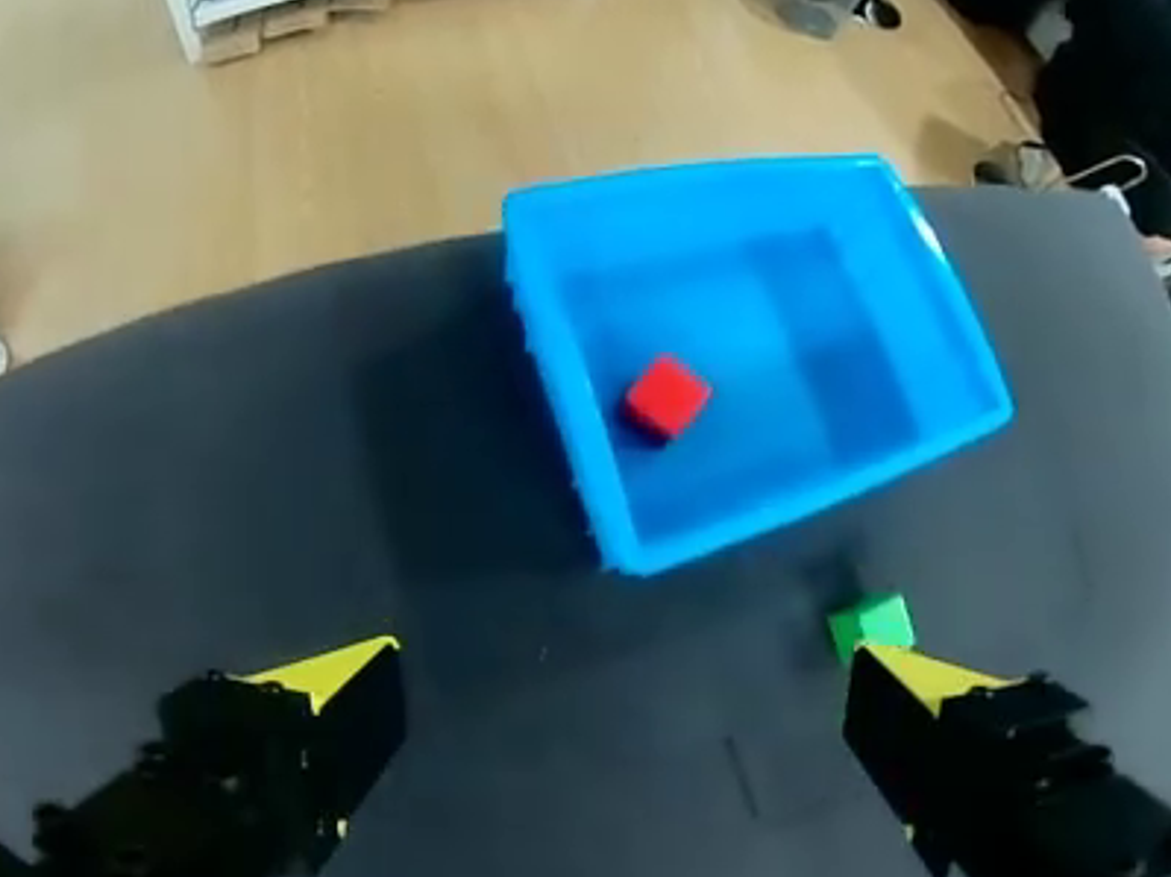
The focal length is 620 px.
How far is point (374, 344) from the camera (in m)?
0.292
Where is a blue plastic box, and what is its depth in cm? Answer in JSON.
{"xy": [793, 277], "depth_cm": 35.2}
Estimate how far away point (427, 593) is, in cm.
26.3
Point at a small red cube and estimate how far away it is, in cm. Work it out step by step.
Location: (664, 403)
Edge pixels: (641, 430), (687, 369)
Apparent size = sqrt((687 - 641)**2 + (430 - 369)**2) = 76 px
True size ~ 3.5 cm
Distance = focal length * true size / apparent size = 620 * 3.5 / 76 = 28.6 cm
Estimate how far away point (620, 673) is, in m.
0.270
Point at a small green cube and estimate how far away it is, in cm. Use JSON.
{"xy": [878, 617], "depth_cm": 27.5}
